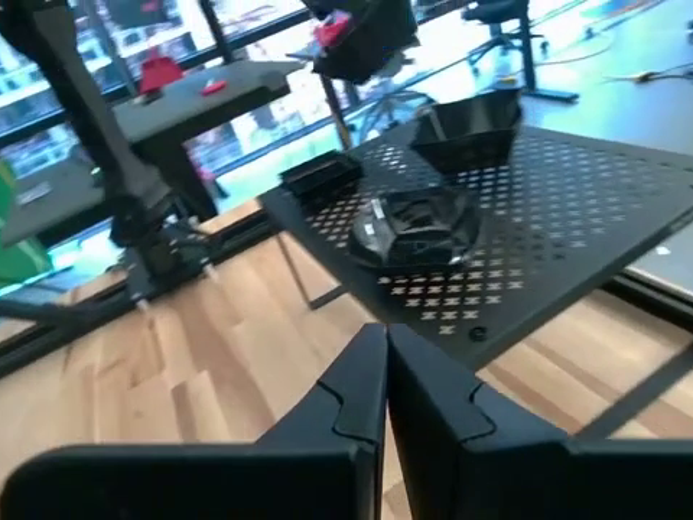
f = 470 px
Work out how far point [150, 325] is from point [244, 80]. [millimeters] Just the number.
738
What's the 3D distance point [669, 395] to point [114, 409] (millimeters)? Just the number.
527
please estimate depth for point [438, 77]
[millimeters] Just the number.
3841
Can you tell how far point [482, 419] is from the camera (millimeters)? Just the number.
62
